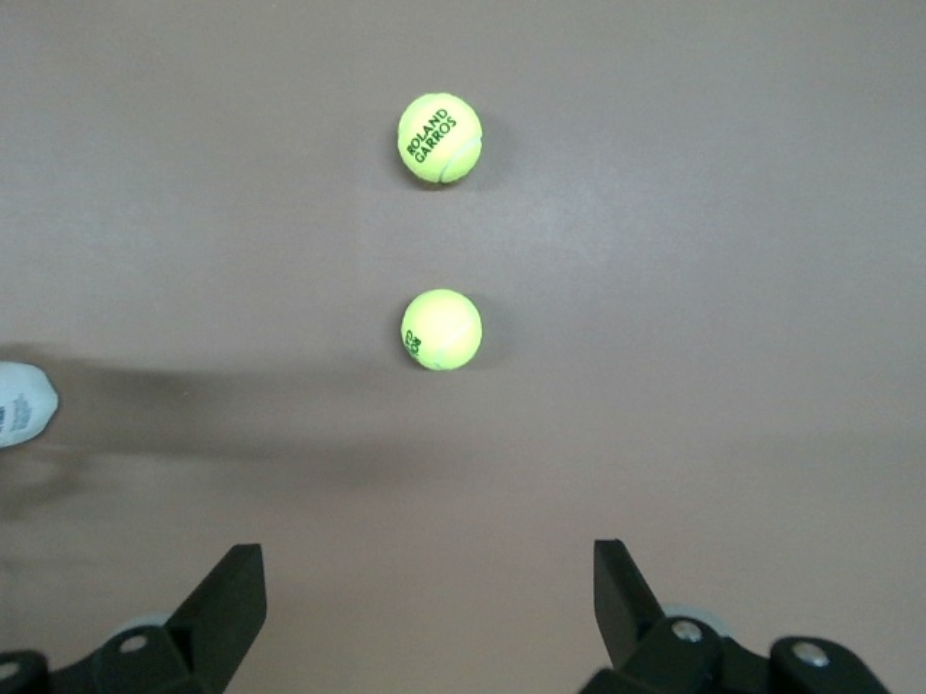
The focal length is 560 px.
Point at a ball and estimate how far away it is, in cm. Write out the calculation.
Position in the image: (439, 129)
Opposite edges: (439, 94), (439, 182)
Apparent size = 182 - 94 = 88 px
True size ~ 6.6 cm
Distance = focal length * true size / apparent size = 560 * 6.6 / 88 = 42.0 cm
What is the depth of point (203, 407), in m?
0.505
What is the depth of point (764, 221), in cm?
50.2
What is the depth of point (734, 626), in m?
0.542
